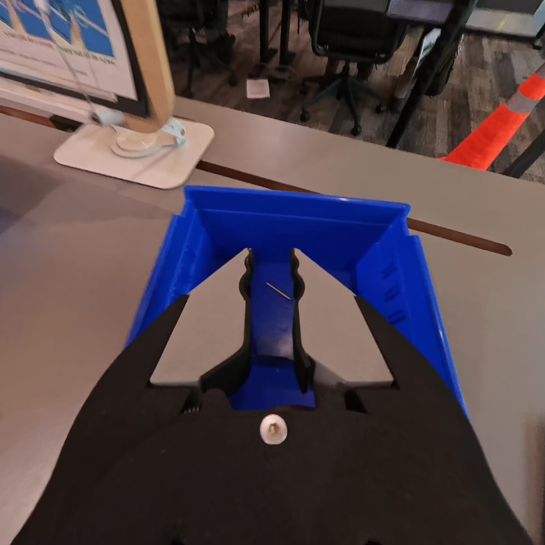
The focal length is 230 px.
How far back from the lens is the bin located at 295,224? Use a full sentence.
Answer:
The distance between the lens and the bin located at 295,224 is 24.2cm.
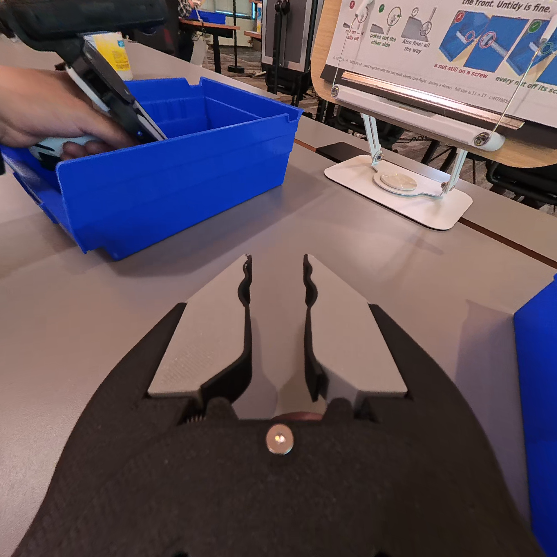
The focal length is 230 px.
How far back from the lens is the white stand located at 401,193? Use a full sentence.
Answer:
The distance between the lens and the white stand located at 401,193 is 38.4cm.
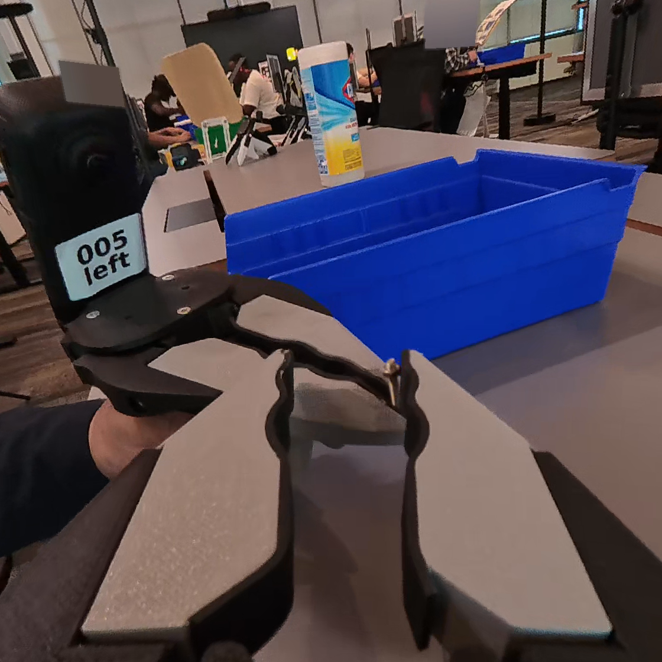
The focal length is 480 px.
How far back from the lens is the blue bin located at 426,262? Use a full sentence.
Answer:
The distance between the lens and the blue bin located at 426,262 is 32.2cm.
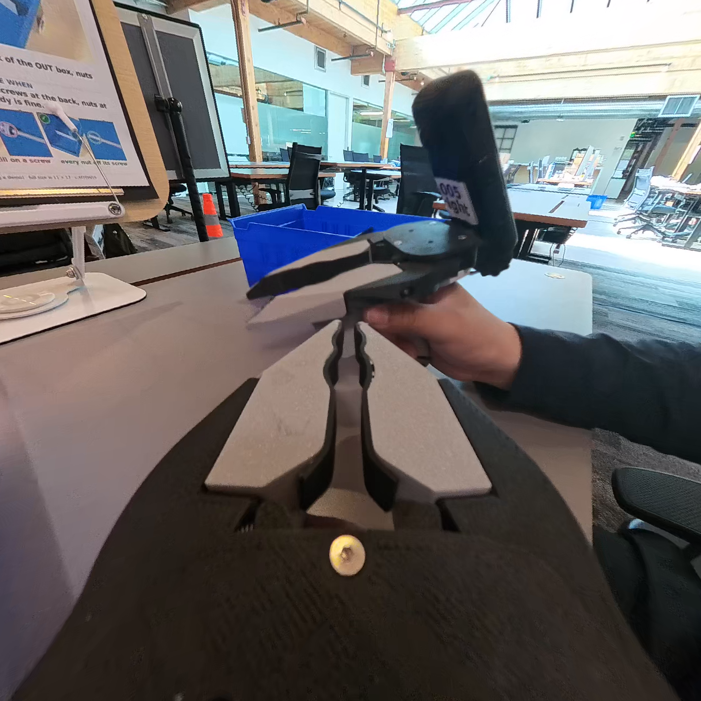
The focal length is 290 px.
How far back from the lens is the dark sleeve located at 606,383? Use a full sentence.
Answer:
The distance between the lens and the dark sleeve located at 606,383 is 22.1cm.
